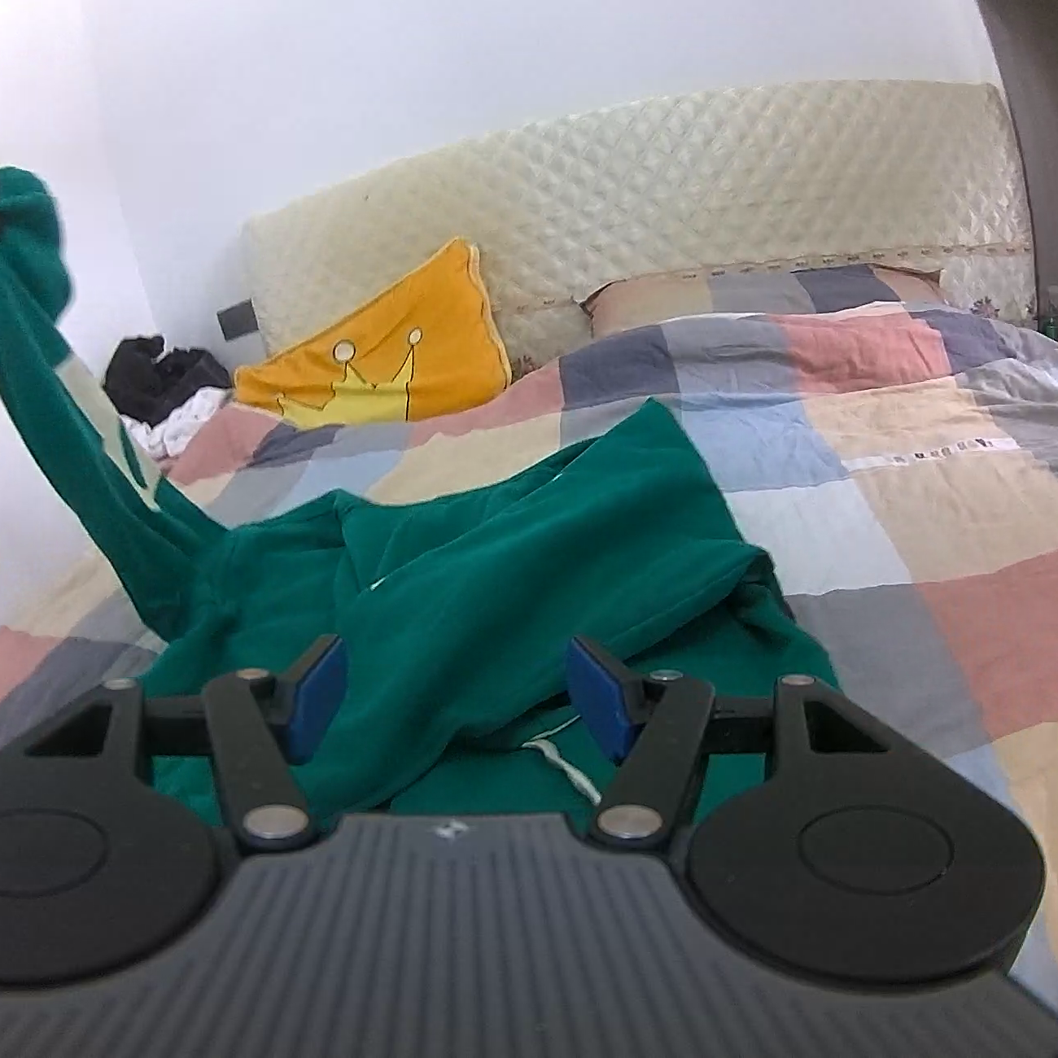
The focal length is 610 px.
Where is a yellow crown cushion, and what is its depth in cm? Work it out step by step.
Pixel: (397, 350)
Edges: (296, 425), (492, 308)
Span in the image = √((492 − 296)² + (425 − 308)²) = 228 px
Real span ≈ 43.2 cm
Distance from the camera = focal length × real span ÷ span in the image = 610 × 43.2 ÷ 228 = 115.6 cm
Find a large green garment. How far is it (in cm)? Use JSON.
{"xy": [486, 586], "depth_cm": 35.5}
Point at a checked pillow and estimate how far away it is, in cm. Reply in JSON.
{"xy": [771, 285], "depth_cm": 88.9}
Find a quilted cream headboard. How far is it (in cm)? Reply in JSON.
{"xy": [649, 187], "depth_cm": 98.6}
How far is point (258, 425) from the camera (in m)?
1.089
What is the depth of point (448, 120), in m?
1.109
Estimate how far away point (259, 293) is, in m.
1.367
